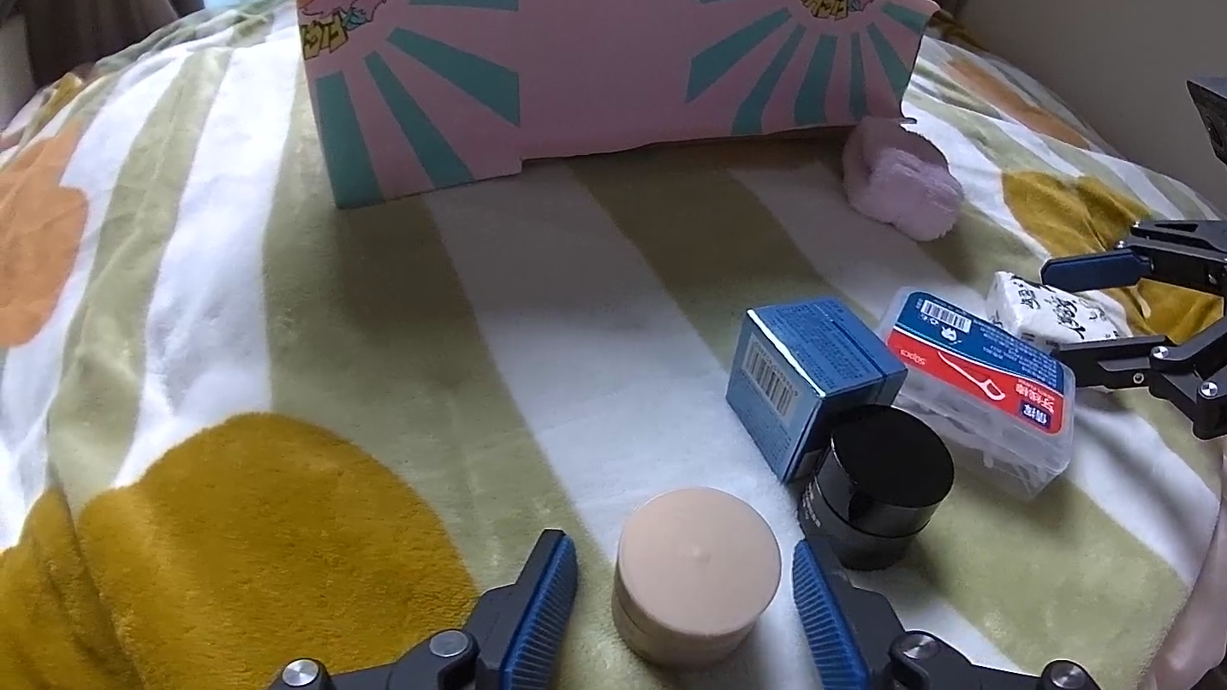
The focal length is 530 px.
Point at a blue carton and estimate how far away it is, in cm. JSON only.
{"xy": [810, 381], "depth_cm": 13.0}
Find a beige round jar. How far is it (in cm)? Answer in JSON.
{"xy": [699, 586], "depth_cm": 9.5}
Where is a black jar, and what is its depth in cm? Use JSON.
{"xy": [883, 484], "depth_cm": 11.8}
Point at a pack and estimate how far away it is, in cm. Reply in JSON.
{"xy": [1028, 308], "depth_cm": 18.1}
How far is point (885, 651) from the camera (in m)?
0.077
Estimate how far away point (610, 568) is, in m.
0.121
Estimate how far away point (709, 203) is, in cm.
22.1
